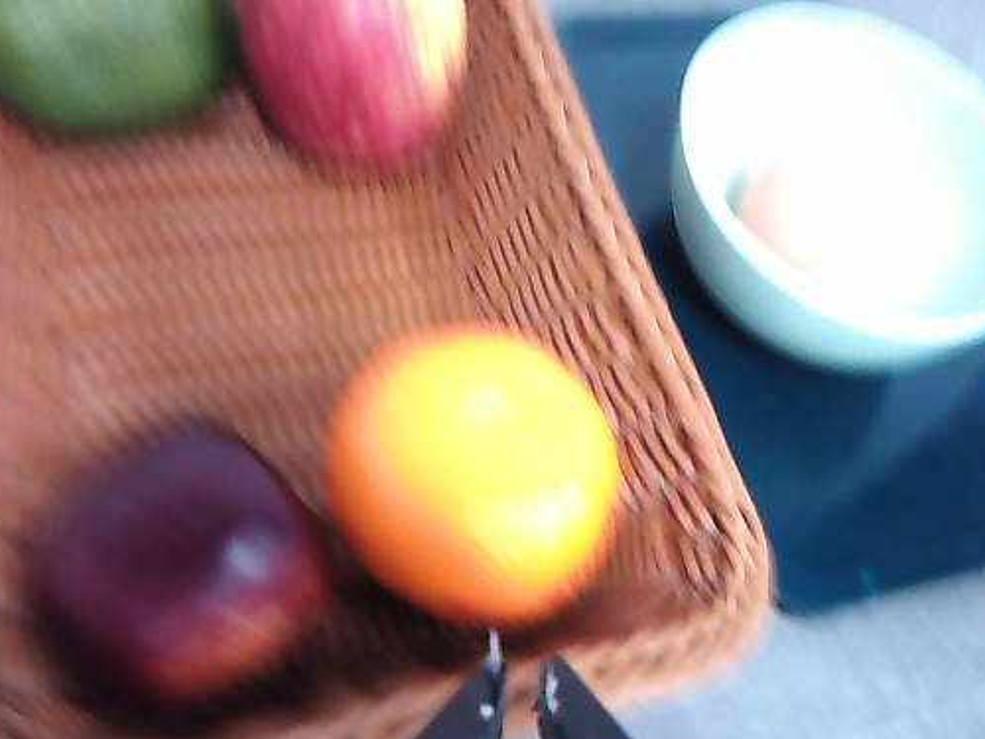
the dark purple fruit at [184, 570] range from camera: 19 cm.
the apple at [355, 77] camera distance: 27 cm.
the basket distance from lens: 28 cm.
